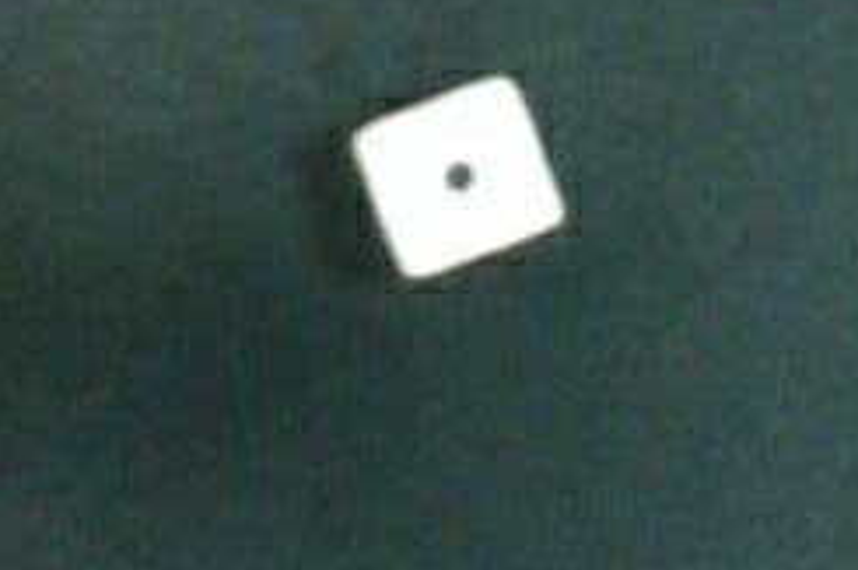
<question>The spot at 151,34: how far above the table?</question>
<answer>about 0 mm</answer>
